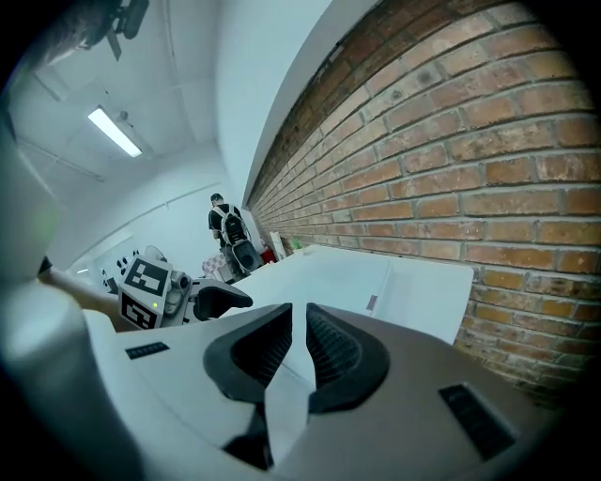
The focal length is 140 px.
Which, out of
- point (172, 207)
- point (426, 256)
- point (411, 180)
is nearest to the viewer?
point (411, 180)

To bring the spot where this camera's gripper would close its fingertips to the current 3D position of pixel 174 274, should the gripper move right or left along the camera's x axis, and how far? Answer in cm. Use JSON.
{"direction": "left", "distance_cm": 18.3}

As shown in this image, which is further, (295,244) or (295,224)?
(295,224)

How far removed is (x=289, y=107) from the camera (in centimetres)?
47.8

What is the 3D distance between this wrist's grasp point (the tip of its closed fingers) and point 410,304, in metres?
0.296

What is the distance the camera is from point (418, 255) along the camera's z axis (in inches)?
13.75

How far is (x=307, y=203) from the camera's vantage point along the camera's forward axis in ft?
2.580

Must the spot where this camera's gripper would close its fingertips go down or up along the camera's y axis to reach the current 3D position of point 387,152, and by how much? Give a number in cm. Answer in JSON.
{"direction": "up", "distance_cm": 28.1}

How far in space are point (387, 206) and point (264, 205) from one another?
1.454 meters

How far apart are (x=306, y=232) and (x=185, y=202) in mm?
2858

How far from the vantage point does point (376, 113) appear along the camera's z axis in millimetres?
283

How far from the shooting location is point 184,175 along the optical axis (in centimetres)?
232.0

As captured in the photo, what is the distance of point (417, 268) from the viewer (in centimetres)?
32.5

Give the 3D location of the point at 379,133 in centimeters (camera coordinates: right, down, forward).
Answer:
(22.0, -28.2, 30.8)

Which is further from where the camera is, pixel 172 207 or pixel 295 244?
pixel 172 207

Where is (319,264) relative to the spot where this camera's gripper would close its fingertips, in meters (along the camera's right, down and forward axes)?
(0.095, 0.072, 0.507)

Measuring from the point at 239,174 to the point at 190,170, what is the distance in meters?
1.942

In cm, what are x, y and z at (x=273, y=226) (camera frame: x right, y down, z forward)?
(-30.4, -10.9, 162.8)

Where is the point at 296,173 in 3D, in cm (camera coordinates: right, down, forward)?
(-2.0, -35.8, 76.5)

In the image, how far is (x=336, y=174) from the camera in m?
0.515

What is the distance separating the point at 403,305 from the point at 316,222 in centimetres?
59.8

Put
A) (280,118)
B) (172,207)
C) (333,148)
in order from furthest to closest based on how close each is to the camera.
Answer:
(172,207), (280,118), (333,148)

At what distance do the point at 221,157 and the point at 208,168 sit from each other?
35.6 centimetres

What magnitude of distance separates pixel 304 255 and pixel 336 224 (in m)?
0.253

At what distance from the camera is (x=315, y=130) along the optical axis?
50.0 centimetres

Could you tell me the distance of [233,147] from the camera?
1291mm
